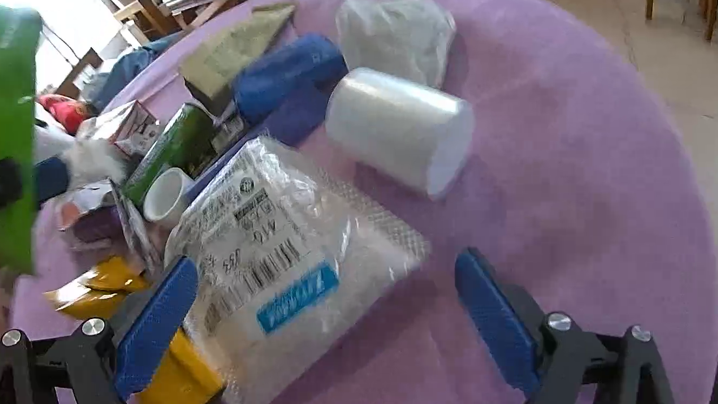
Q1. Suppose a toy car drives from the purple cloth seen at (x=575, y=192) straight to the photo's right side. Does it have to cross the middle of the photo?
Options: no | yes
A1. no

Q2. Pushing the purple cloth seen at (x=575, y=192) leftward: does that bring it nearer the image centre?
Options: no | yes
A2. yes

